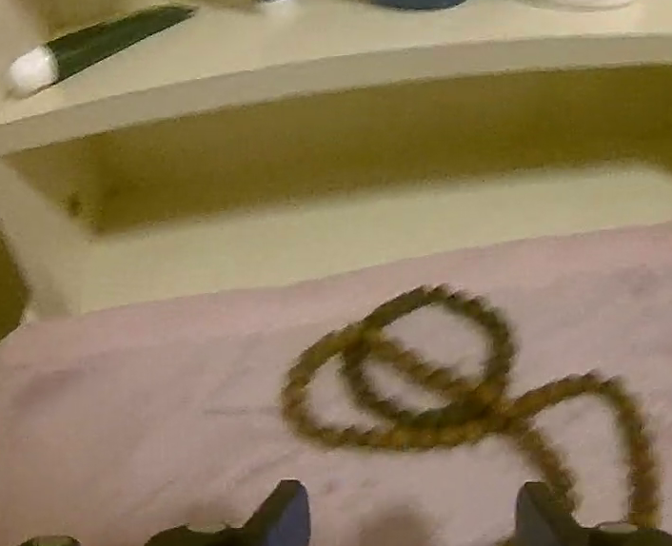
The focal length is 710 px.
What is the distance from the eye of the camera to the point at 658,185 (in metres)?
0.327

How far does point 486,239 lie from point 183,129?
0.162 metres

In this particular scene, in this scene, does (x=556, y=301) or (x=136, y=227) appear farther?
(x=136, y=227)

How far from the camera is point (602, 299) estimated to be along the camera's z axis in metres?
0.262

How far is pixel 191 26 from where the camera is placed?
27.2 centimetres

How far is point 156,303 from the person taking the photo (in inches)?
11.29

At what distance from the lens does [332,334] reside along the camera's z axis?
0.866ft

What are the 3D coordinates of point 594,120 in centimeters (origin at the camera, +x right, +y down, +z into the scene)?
(13.7, -8.4, 35.9)

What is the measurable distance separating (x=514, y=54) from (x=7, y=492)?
0.772 ft

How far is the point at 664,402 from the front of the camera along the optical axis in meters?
0.222

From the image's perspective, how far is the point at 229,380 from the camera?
0.828ft

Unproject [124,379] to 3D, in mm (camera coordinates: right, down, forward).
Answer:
(-80, 39, 258)

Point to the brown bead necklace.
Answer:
(472,379)

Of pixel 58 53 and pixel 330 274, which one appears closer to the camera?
pixel 58 53

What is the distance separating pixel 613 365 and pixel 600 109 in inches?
6.92

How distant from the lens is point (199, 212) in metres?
0.347

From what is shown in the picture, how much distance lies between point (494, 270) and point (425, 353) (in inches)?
2.08
